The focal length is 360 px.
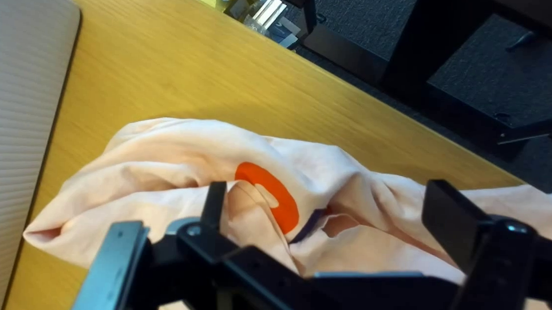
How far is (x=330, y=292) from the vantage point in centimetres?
8.5

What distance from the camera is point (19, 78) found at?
0.842 ft

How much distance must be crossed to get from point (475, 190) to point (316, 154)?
10.4 centimetres

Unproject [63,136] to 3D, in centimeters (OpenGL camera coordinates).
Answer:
(-18.0, 1.6, -30.1)

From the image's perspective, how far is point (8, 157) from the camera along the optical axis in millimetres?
265

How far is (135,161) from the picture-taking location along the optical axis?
0.790ft

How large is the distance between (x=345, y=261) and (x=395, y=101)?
89.4cm

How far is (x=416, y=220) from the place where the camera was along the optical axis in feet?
0.761

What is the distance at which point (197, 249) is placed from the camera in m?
0.103

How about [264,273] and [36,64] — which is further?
[36,64]

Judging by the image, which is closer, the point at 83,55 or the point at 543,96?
the point at 83,55

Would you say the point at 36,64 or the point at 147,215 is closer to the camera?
the point at 147,215

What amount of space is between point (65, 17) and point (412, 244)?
1.019 ft

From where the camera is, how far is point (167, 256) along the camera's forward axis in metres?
0.110

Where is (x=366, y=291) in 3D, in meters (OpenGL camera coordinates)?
(0.023, -0.034, -0.092)

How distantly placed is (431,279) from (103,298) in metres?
0.084

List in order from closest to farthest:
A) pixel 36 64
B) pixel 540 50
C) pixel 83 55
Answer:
pixel 36 64 < pixel 83 55 < pixel 540 50

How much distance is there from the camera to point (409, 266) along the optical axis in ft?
0.771

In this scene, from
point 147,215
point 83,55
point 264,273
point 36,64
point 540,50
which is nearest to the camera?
point 264,273

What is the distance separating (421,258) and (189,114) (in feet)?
0.639

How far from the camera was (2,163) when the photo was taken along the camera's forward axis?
0.261 m

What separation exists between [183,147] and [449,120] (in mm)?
950

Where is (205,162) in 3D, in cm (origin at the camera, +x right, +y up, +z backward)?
(-4.8, -0.5, -24.4)
